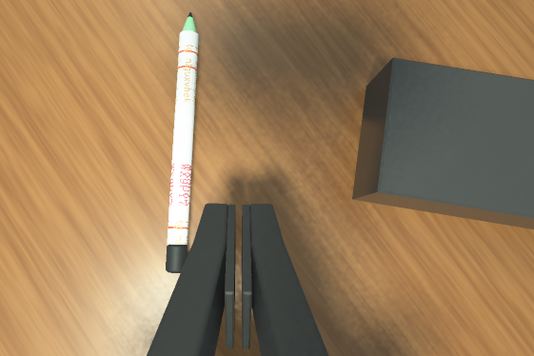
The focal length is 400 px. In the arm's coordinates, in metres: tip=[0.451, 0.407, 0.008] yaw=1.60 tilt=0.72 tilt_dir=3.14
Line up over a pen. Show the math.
Pen: pixel (182, 148)
Where the gripper would land if lowered vertically: (235, 232)
Offset right in the image: about -0.024 m
Offset up in the image: about 0.037 m
Image right, in the arm's axes = (cos(yaw), sin(yaw)) = (cos(1.60), sin(1.60)) = (-0.029, 1.000)
Image up, in the arm's axes = (-sin(yaw), cos(yaw)) = (-1.000, -0.029)
Move = offset right * image right + offset up * image up = -0.024 * (-0.029, 1.000) + 0.037 * (-1.000, -0.029) = (-0.036, -0.025) m
Goal = tip + move = (0.451, 0.407) + (-0.036, -0.025) = (0.415, 0.382) m
Distance to move = sqrt((-0.036)^2 + (-0.025)^2) = 0.044 m
Lined up to begin with (within 0.02 m)? 0.044 >= 0.02, so no
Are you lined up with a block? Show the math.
Block: pixel (448, 143)
Where the gripper would land if lowered vertically: (235, 232)
Offset right in the image: about 0.081 m
Offset up in the image: about 0.034 m
Image right, in the arm's axes = (cos(yaw), sin(yaw)) = (cos(1.60), sin(1.60)) = (-0.029, 1.000)
Image up, in the arm's axes = (-sin(yaw), cos(yaw)) = (-1.000, -0.029)
Move = offset right * image right + offset up * image up = 0.081 * (-0.029, 1.000) + 0.034 * (-1.000, -0.029) = (-0.036, 0.080) m
Goal = tip + move = (0.451, 0.407) + (-0.036, 0.080) = (0.415, 0.487) m
Distance to move = sqrt((-0.036)^2 + 0.080^2) = 0.088 m
Lined up (within 0.02 m)? 0.088 >= 0.02, so no
